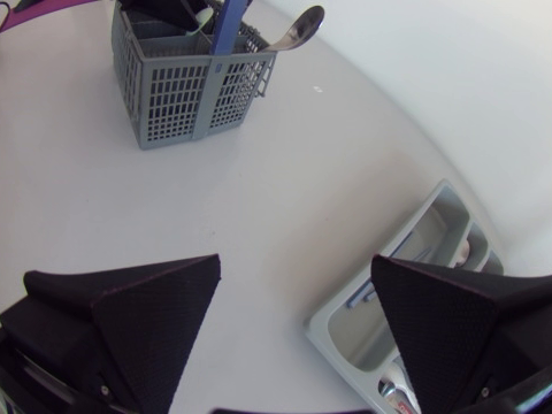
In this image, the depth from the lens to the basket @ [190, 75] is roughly 20.8 cm.
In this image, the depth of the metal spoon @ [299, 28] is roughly 22.6 cm.
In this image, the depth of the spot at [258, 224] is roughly 27.3 cm.
